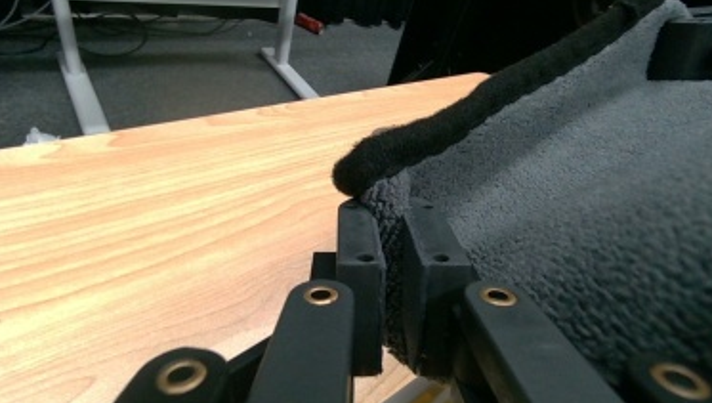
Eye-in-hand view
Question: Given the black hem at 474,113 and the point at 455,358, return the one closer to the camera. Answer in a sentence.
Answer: Pretty sure it's the point at 455,358.

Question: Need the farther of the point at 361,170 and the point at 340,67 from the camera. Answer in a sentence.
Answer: The point at 340,67 lies farther out.

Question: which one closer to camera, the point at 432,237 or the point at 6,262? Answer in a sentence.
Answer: The nearer one is the point at 432,237.

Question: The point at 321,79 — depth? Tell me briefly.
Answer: Depth: 70.7 inches.

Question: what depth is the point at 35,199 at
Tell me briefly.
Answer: Estimated at 9.4 inches.

